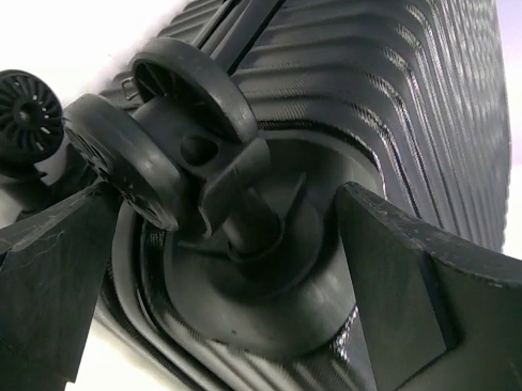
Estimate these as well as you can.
### Does the end effector have to travel left to line up with the luggage?
A: No
B: Yes
A

### Which side of the fingers is the caster wheel at (107, 137) on, and how far over?
A: 2.6 cm left
B: 2.6 cm right
A

### how much further does the gripper need to advance to be level with the luggage
A: 15.6 cm
B: 4.4 cm
C: 6.7 cm
D: 10.2 cm
C

### How far is the caster wheel at (107, 137) from me, looking through this camera?
A: 5.5 cm
B: 17.8 cm
C: 9.9 cm
D: 32.1 cm
C

